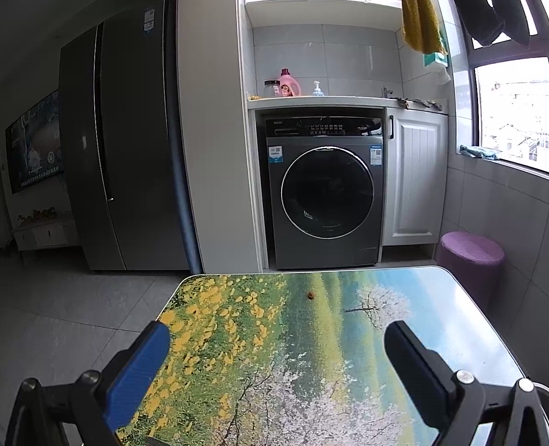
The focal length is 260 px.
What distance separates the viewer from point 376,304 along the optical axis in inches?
15.57

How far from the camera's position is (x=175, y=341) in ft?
1.149

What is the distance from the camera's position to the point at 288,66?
5.363ft

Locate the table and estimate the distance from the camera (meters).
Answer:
(323,384), 0.262 meters

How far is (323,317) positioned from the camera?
0.383m

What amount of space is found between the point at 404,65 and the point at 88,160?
7.425 ft

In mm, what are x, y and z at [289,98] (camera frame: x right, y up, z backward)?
(70, 618, -1159)

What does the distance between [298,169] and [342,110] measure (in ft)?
1.280

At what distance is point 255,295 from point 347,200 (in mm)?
946

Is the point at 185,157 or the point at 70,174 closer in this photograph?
the point at 185,157

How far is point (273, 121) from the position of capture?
1201 millimetres

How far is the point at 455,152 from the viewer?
1.112 metres

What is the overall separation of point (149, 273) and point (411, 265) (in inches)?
65.43

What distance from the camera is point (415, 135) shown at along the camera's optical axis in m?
1.176

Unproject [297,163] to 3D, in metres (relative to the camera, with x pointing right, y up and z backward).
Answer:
(0.112, 0.294, -1.233)

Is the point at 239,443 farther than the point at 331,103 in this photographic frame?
No

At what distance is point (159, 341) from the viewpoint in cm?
9.1

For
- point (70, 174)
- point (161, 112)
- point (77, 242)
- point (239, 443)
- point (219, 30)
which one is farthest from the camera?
point (77, 242)
